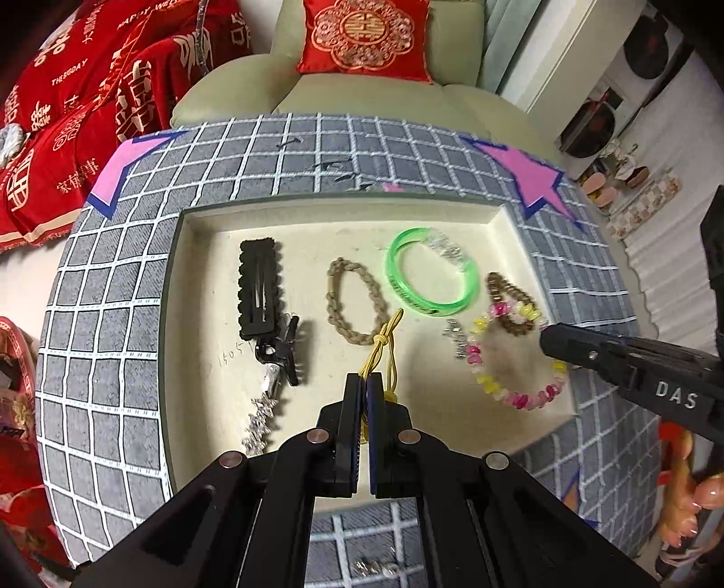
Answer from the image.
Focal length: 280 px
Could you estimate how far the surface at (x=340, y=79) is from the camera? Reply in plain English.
The surface at (x=340, y=79) sits 0.568 m from the camera.
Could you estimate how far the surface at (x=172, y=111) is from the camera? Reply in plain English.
The surface at (x=172, y=111) sits 0.447 m from the camera.
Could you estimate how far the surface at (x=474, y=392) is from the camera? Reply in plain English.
The surface at (x=474, y=392) sits 0.192 m from the camera.
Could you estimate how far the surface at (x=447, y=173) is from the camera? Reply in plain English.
The surface at (x=447, y=173) sits 0.290 m from the camera.
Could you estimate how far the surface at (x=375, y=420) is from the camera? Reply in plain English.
The surface at (x=375, y=420) sits 0.086 m from the camera.
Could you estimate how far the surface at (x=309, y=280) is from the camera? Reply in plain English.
The surface at (x=309, y=280) sits 0.201 m from the camera.
